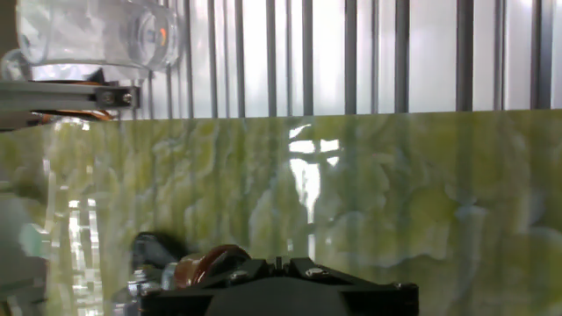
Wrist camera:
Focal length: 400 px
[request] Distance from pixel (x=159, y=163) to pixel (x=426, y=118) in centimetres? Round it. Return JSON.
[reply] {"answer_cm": 32}
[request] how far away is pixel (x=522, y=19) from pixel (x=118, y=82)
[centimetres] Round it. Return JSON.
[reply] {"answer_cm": 46}
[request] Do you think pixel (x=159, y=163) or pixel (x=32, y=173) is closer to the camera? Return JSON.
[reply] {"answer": "pixel (x=159, y=163)"}
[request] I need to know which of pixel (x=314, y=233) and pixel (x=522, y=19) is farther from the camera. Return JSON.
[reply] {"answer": "pixel (x=314, y=233)"}
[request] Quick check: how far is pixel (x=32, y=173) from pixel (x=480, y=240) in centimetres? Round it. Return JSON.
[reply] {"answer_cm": 71}
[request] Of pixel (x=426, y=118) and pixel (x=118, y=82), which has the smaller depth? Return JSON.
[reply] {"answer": "pixel (x=426, y=118)"}
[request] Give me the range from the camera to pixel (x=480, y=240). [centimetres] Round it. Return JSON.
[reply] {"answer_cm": 24}
